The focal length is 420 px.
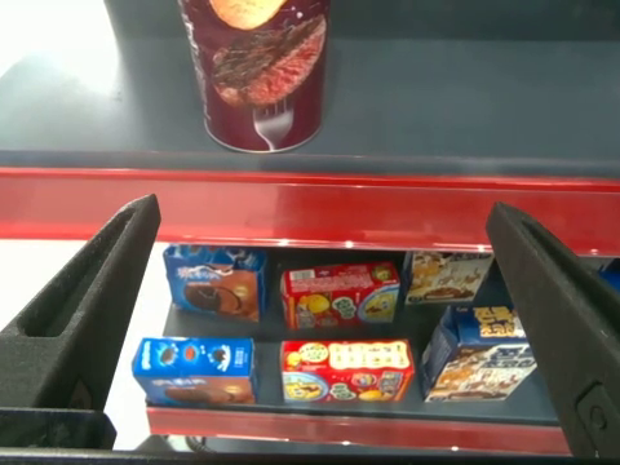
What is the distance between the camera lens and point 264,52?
176mm

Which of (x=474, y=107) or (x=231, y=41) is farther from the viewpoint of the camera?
(x=474, y=107)

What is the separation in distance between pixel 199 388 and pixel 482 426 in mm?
323

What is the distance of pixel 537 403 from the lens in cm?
49.7

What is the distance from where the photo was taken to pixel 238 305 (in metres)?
0.54

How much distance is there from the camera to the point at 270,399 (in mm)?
474

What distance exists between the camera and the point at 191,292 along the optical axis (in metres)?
0.52

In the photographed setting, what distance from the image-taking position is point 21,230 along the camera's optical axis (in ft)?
0.72

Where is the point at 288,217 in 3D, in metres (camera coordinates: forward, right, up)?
(0.216, -0.011, 0.008)

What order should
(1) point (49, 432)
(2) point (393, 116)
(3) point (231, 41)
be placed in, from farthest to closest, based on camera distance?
(2) point (393, 116)
(3) point (231, 41)
(1) point (49, 432)

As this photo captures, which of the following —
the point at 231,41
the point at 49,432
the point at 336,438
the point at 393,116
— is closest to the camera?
the point at 49,432

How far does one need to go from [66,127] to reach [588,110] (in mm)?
292

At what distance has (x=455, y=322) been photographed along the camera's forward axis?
41.5cm

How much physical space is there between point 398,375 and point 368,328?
9.8cm

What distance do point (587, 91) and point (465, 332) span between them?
23.4 centimetres

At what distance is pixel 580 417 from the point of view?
8.6cm

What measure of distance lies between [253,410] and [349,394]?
109mm

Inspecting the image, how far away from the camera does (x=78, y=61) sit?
0.28 m

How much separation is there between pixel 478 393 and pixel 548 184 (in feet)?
1.13

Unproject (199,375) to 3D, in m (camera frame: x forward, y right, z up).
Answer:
(0.434, -0.116, -0.149)

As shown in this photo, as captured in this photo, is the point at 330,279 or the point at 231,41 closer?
the point at 231,41

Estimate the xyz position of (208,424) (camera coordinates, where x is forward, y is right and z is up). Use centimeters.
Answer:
(47.1, -11.6, -21.9)

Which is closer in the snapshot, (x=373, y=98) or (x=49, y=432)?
(x=49, y=432)
